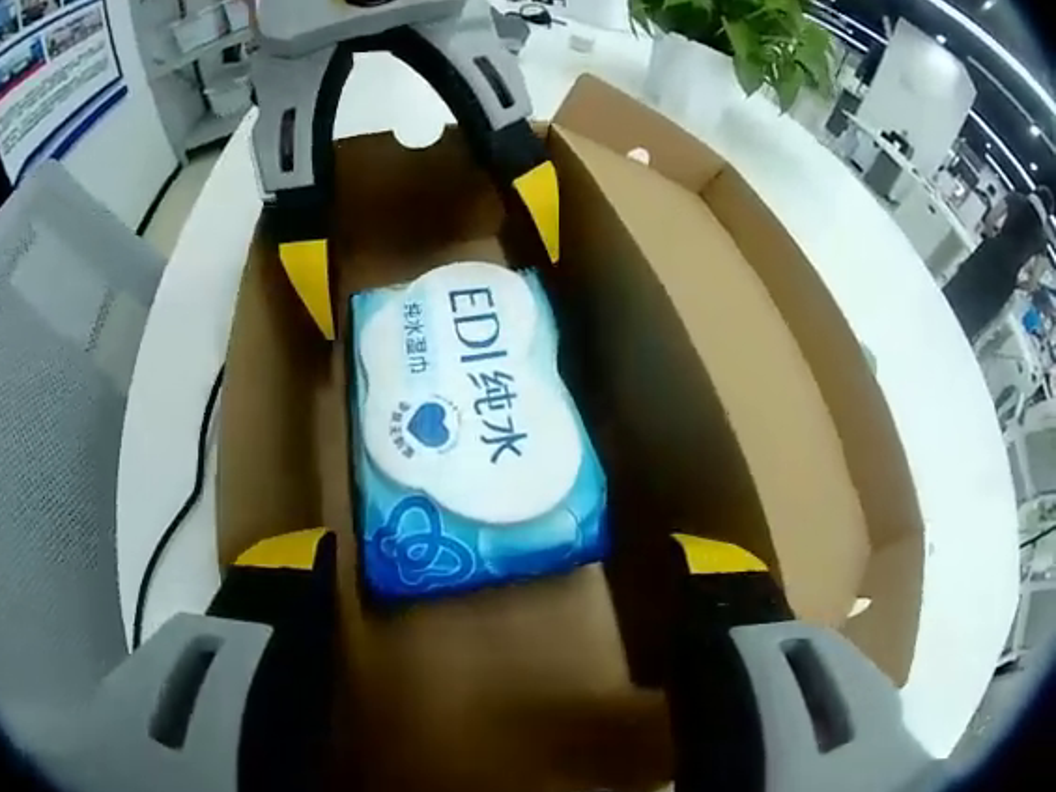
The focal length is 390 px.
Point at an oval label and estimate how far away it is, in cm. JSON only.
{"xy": [471, 439], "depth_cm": 12.8}
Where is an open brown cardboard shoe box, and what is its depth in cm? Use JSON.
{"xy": [739, 355], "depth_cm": 13.4}
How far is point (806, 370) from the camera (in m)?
0.183
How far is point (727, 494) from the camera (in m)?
0.106
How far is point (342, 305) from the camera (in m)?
0.225
